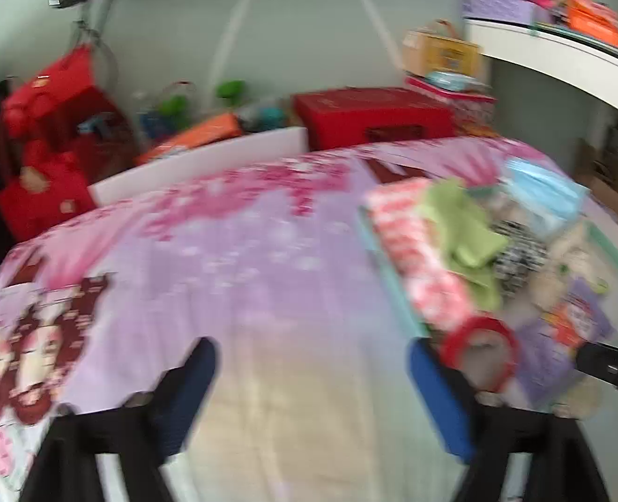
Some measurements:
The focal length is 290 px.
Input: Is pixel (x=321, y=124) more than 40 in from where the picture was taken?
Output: nope
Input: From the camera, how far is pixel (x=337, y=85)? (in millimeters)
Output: approx. 714 mm
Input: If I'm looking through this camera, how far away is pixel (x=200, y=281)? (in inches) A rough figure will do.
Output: approx. 10 in
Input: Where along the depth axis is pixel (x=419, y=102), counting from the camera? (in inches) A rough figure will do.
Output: approx. 23 in
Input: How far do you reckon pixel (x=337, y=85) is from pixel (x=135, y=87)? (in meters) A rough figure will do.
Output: approx. 0.55 m
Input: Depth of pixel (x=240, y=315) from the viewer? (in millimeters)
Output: approx. 229 mm
